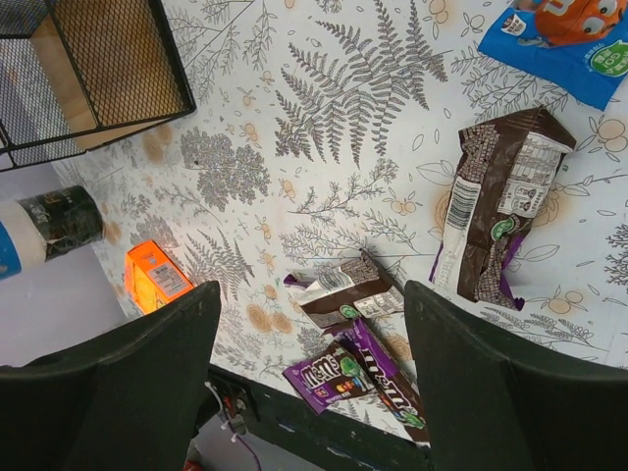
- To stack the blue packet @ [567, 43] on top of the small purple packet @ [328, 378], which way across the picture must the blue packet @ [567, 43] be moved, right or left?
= left
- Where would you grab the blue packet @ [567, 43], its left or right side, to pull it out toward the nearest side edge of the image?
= right
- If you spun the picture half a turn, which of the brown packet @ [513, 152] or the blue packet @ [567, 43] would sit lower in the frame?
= the blue packet
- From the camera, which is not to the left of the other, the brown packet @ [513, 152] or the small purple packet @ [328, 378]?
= the brown packet
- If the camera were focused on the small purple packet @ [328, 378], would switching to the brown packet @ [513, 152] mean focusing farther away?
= no
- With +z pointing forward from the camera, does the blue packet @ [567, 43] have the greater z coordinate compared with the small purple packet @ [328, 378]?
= no
